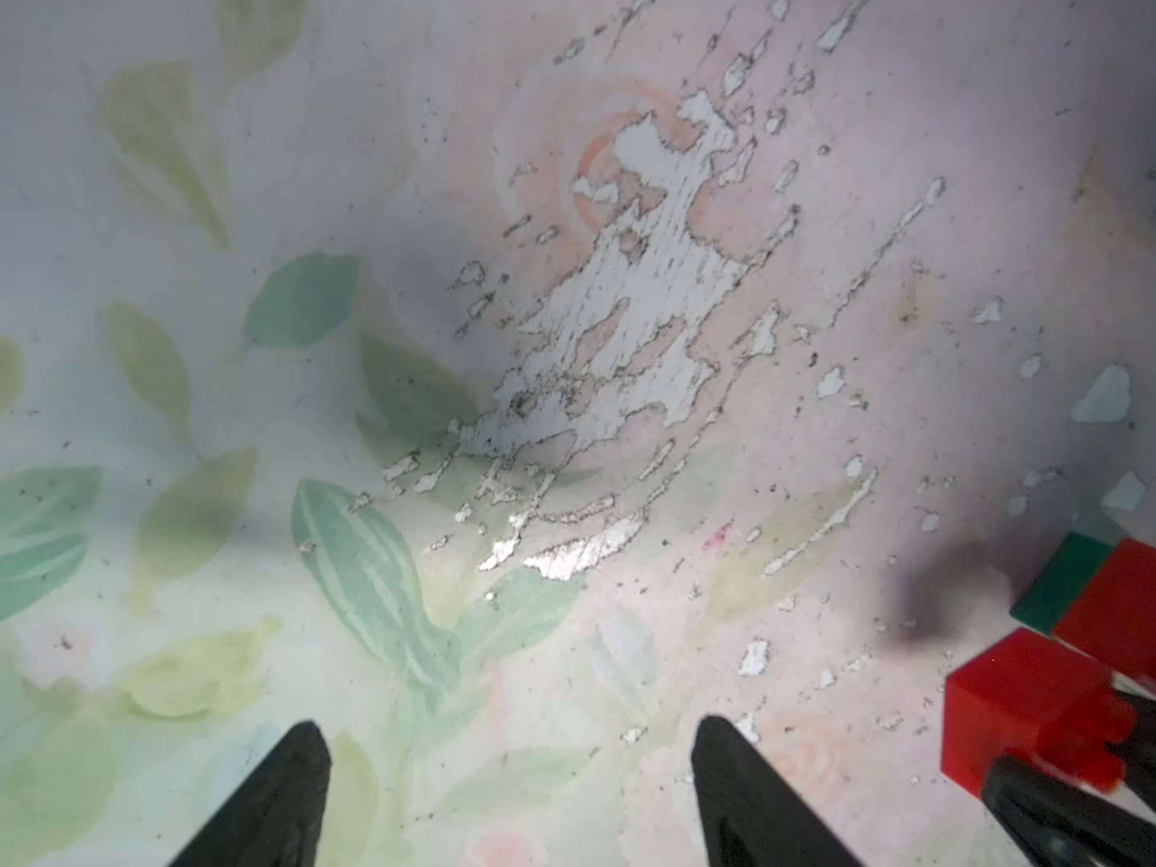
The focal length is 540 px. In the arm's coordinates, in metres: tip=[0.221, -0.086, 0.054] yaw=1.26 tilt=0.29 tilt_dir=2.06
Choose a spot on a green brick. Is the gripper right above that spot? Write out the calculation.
Green brick: at (1078, 561)
Going straight down, the gripper lands at: (474, 589)
Offset right in the picture ≈ 0.188 m
Offset up in the picture ≈ -0.009 m, after correcting for the viewing angle (in raw pixels, the point is above the landing spot)
Picture right, in the arm's axes = (cos(yaw), sin(yaw)) = (cos(1.26), sin(1.26)) = (0.306, 0.952)
Picture up, in the arm's axes = (-sin(yaw), cos(yaw)) = (-0.952, 0.306)
Move = offset right · picture right + offset up · picture up = 0.188 · (0.306, 0.952) + (-0.009) · (-0.952, 0.306) = (0.066, 0.176) m
New position = tip + move = (0.221, -0.086) + (0.066, 0.176) = (0.287, 0.090) m
Length of the move = √(0.066² + 0.176²) = 0.188 m
Lined up (within 0.02 m)? 0.188 ≥ 0.02, so no
